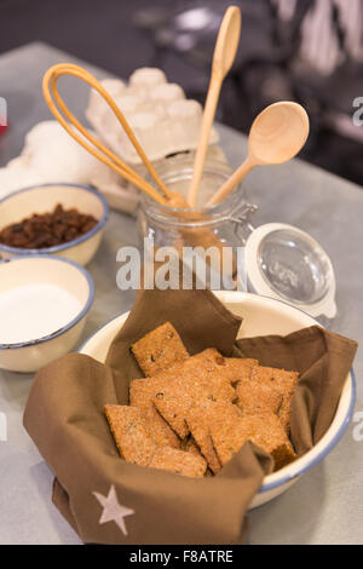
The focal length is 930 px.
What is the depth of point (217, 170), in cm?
87.2
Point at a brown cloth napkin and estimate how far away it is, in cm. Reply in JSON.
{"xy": [162, 493], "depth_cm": 61.4}
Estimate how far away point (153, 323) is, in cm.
75.3
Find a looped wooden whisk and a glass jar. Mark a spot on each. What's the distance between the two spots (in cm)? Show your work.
Looped wooden whisk: pixel (91, 138), depth ≈ 79.0 cm
Glass jar: pixel (201, 225), depth ≈ 80.8 cm
Difference across the image ≈ 11.9 cm
Depth difference = 80.8 - 79.0 = 1.8 cm
Total distance = sqrt(difference across the image^2 + depth difference^2) = sqrt(11.9^2 + 1.8^2) = 12.0 cm
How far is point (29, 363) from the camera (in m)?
0.768
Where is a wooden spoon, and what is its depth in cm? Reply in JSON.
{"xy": [214, 88], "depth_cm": 84.3}
